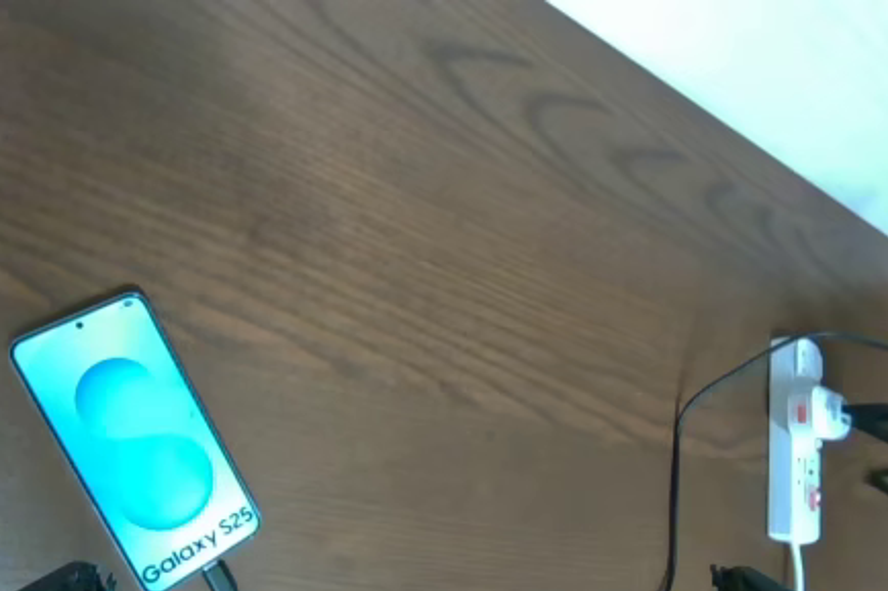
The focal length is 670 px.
- breadth of the phone: 68 millimeters
- the phone longest visible dimension: 145 millimeters
